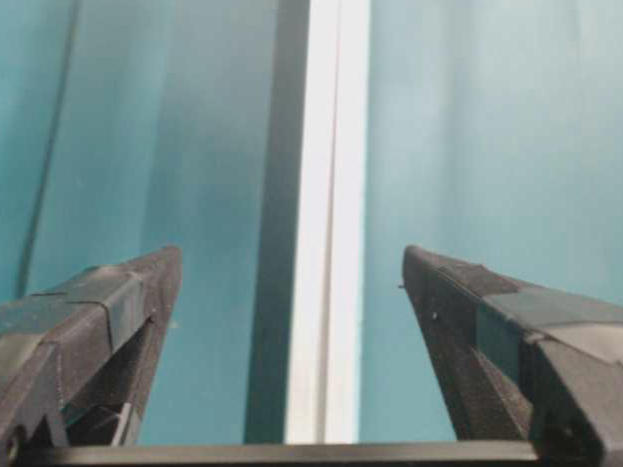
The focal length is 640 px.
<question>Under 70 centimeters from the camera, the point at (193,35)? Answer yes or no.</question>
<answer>Yes.</answer>
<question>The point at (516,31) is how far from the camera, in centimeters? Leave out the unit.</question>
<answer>44</answer>
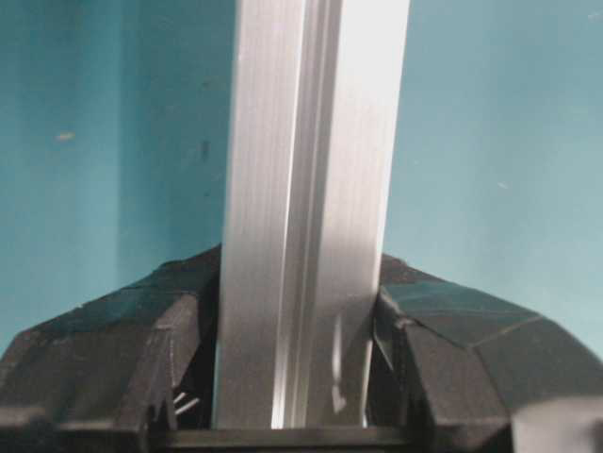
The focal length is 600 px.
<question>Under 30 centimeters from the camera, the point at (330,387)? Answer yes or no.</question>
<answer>Yes.</answer>
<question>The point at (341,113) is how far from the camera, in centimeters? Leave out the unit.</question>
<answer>11</answer>
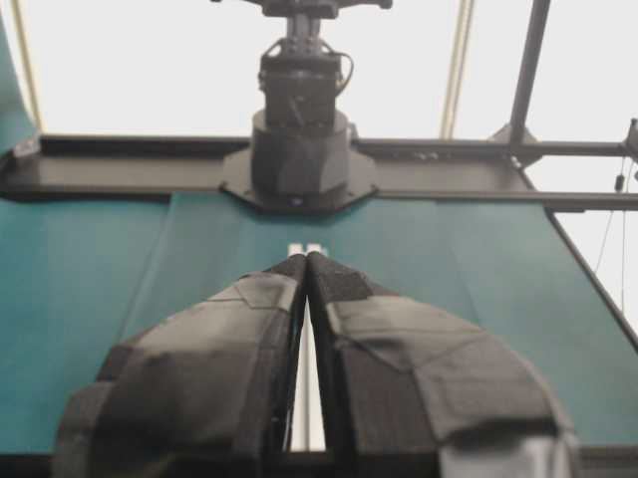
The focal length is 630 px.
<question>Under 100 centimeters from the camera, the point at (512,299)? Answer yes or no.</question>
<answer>Yes.</answer>
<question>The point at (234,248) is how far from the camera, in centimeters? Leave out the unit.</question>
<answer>73</answer>
